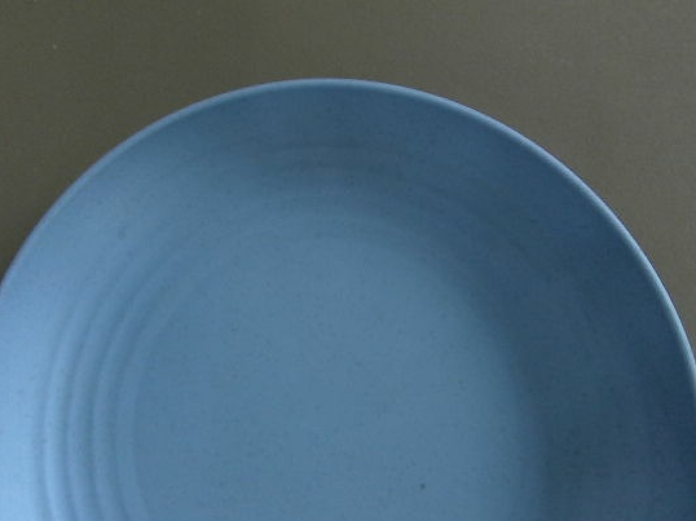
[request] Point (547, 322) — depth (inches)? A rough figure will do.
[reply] From the viewpoint of this photo, point (547, 322) is 7 in away.
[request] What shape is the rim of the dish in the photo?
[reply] The rim is round.
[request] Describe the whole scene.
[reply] A blue plate with faint speckles and ridged rings near its edge fills most of the view, with its lower part cut off by the frame. It rests on a plain brownish-grey surface, and nothing is on it.
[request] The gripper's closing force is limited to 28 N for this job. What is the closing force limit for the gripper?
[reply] 28 N
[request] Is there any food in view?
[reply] No, there is no food in view.
